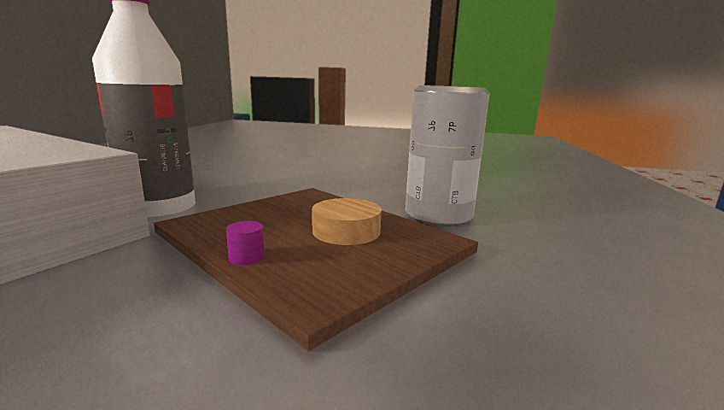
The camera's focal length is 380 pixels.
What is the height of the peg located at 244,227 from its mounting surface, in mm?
22
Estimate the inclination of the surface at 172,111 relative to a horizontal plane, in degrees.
90
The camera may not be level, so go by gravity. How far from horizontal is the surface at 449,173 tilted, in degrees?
90
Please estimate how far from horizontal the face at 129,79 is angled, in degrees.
90
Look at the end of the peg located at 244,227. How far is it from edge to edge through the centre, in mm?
23
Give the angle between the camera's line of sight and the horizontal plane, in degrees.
18
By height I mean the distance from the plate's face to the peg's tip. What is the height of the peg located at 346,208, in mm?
19
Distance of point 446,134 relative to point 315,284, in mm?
172
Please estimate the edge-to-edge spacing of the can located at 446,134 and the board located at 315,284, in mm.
16
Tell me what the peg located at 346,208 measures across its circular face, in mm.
55
